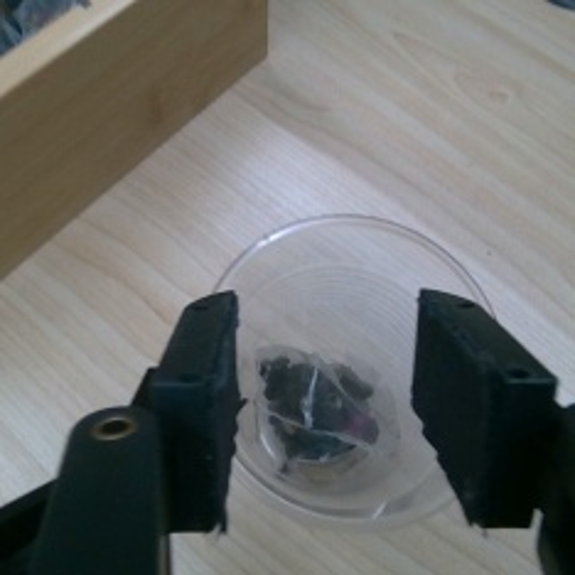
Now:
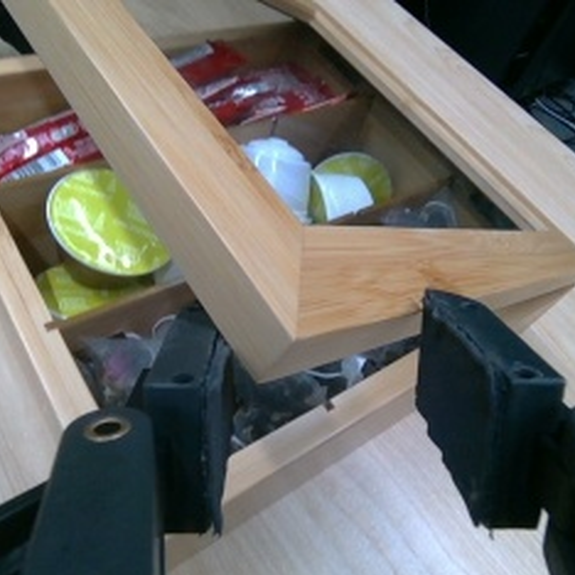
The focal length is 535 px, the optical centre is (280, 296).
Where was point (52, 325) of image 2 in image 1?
out of view
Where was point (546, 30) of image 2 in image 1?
out of view
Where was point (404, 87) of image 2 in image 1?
out of view
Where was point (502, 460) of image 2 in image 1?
on the gripper
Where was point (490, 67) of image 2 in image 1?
out of view
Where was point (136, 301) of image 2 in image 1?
out of view
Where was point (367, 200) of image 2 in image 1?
out of view
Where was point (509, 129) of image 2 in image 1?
out of view
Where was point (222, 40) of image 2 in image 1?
out of view
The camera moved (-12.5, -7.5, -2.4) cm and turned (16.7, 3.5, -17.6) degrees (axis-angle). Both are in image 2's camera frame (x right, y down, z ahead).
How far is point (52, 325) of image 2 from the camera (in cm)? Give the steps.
In image 1: out of view, so can't triangulate
Depth ≈ 17.7 cm
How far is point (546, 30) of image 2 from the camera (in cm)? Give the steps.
In image 1: out of view, so can't triangulate
Depth ≈ 149.2 cm
